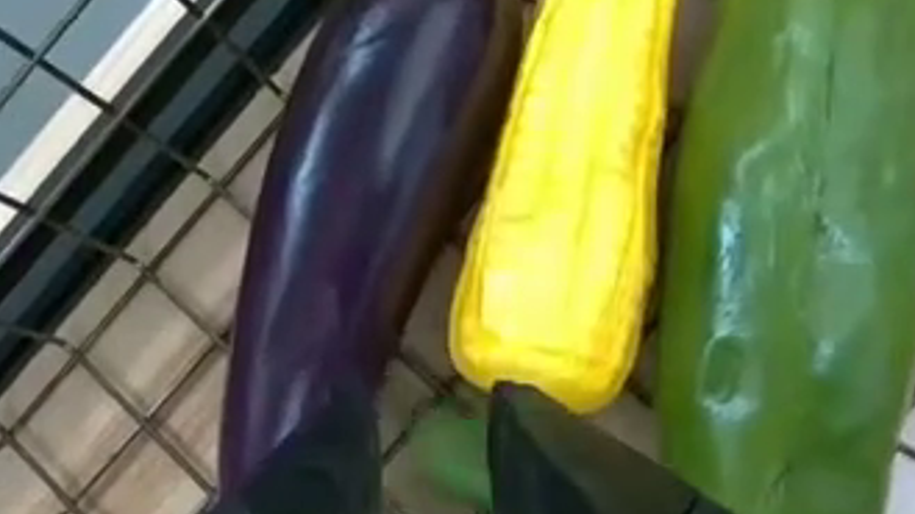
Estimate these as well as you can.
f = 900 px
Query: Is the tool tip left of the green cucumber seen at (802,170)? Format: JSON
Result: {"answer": true}
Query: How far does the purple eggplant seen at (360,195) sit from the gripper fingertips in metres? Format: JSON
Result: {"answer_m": 0.081}
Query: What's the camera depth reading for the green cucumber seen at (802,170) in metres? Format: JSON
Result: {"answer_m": 0.162}
